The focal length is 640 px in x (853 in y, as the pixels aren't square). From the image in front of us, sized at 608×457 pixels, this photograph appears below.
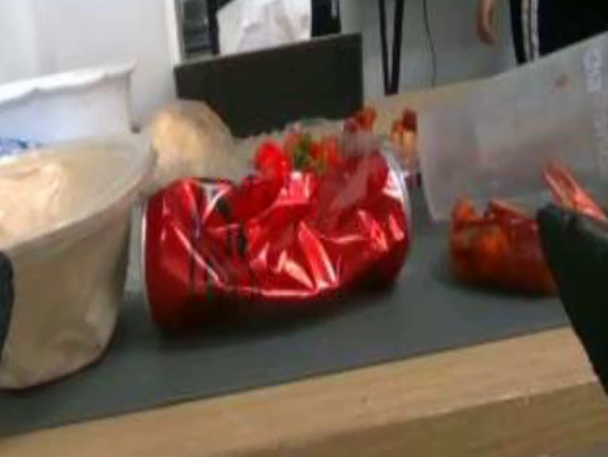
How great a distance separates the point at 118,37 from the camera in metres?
0.791

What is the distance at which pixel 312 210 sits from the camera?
1.071 feet

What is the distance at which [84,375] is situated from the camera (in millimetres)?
280

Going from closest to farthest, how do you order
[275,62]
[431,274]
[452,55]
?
1. [431,274]
2. [275,62]
3. [452,55]

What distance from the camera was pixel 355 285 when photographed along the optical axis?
311 millimetres

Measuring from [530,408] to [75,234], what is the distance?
0.173 metres

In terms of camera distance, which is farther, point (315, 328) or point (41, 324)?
point (315, 328)

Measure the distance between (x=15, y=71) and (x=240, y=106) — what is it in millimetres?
308

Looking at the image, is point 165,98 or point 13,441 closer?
point 13,441

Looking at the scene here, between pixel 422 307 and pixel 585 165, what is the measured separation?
116 mm

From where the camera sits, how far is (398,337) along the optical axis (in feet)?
0.943

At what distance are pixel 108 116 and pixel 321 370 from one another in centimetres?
30.6

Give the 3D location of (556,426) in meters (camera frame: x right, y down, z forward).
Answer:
(0.092, 0.054, 0.250)

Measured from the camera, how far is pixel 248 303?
30.9cm

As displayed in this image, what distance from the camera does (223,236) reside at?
31.1 cm

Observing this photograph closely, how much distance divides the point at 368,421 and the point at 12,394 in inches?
6.18

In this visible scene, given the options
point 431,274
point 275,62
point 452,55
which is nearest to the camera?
point 431,274

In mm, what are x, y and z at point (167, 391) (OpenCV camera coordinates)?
(-57, 51, 265)

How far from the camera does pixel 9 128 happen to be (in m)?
0.442

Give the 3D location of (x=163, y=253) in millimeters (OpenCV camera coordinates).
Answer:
(-66, 9, 295)

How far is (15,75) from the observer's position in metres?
0.787

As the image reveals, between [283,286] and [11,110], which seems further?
[11,110]
